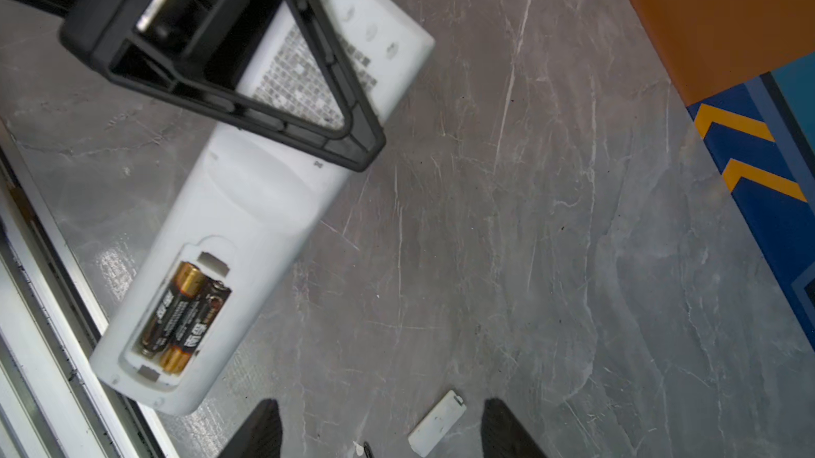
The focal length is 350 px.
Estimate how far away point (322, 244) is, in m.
0.332
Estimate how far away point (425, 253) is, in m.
0.357
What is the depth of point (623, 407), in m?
0.393
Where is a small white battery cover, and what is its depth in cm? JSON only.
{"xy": [435, 425], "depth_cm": 32.9}
